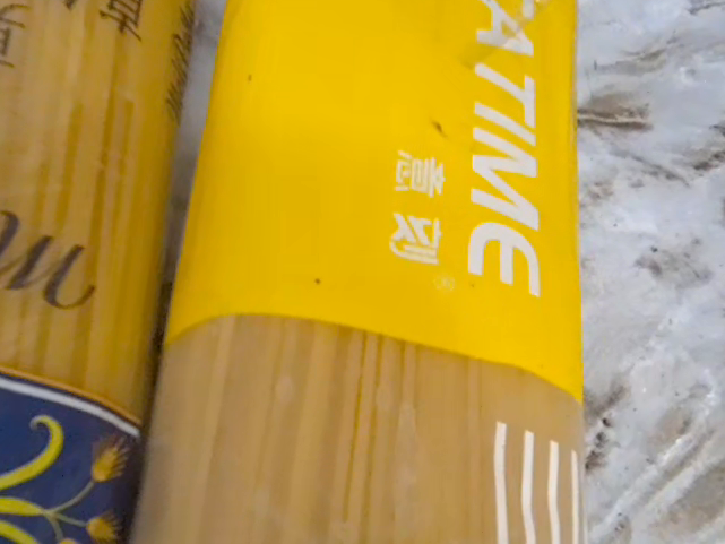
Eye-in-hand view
Give the depth of the spot at (372, 84) relative to the camera. No need to be exact.
Answer: The photo places the spot at (372, 84) at a depth of 0.16 metres.
Now find how far the spot at (641, 530) is from the spot at (667, 351). No need to be exact.
Answer: The real-world distance between the spot at (667, 351) and the spot at (641, 530) is approximately 0.04 metres.
how far away is the spot at (380, 29) from the camera in this shot
No need to be exact.
Answer: The camera is separated from the spot at (380, 29) by 0.17 metres.
Which is the more distant of the spot at (641, 530) and the spot at (667, 351)?
Answer: Of the spot at (641, 530) and the spot at (667, 351), the one sitting further away is the spot at (667, 351).
closer to camera: the spot at (645, 217) or the spot at (230, 76)?
Answer: Of the two, the spot at (645, 217) and the spot at (230, 76), the one nearest the camera is the spot at (230, 76).
